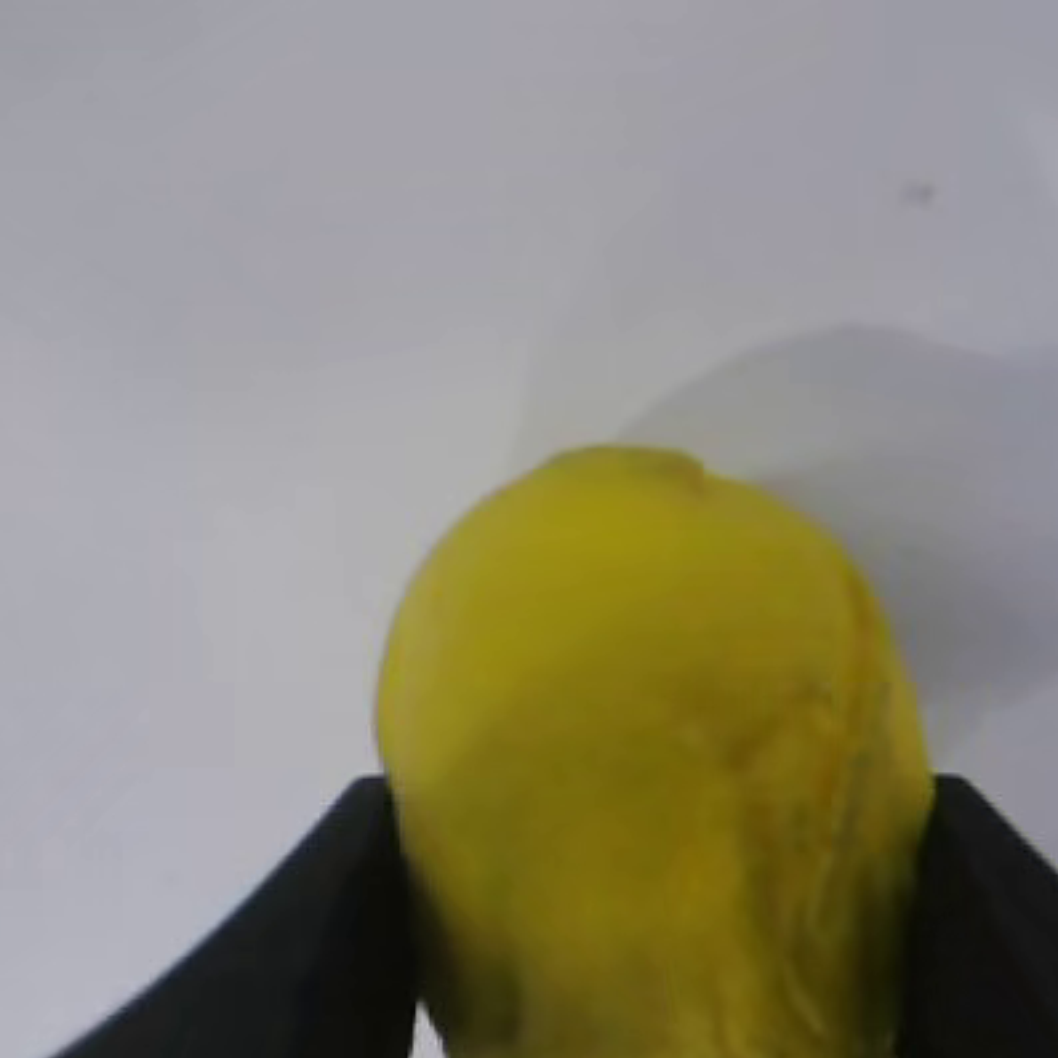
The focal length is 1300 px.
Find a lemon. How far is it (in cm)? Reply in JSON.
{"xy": [651, 744], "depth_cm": 10.0}
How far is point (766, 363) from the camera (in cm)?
13.5
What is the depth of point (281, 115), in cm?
12.8
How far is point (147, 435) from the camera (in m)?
0.138
